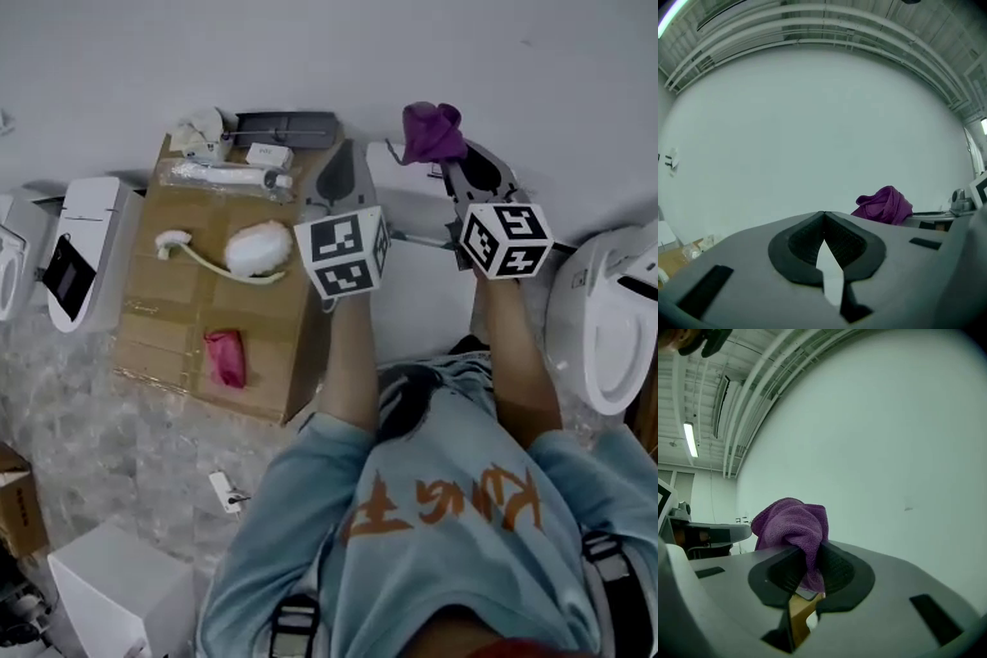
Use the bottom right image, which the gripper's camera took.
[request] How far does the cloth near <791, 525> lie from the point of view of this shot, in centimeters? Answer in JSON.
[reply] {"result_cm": 9.1}
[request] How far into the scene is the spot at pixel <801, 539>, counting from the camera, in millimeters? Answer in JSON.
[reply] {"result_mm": 87}
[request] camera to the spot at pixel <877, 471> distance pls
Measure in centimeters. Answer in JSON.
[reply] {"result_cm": 33.0}
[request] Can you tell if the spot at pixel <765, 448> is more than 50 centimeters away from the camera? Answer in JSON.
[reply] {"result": true}
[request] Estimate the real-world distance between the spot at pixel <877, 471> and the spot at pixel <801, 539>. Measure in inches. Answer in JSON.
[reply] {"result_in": 13.9}
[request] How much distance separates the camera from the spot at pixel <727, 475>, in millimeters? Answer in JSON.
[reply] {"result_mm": 2444}
